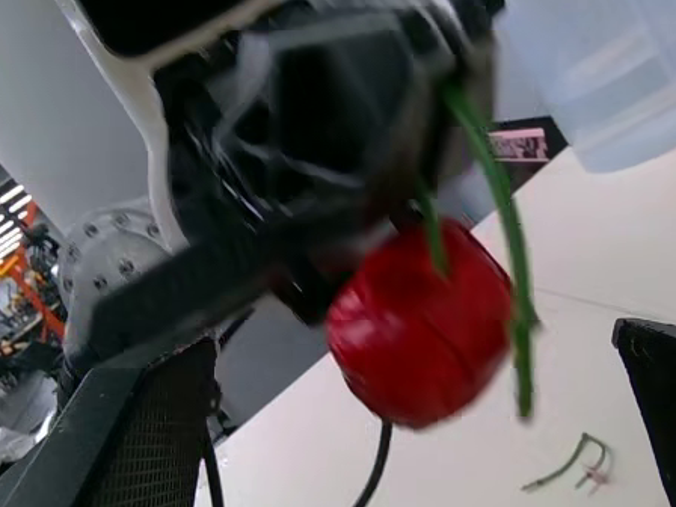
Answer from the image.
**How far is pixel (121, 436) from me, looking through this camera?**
66 millimeters.

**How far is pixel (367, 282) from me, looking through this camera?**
88 millimeters.

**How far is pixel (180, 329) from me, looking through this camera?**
111 millimeters.

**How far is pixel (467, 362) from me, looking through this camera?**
84 millimeters.

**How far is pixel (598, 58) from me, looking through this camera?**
585 millimeters.

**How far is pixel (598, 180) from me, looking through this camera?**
651 millimeters.

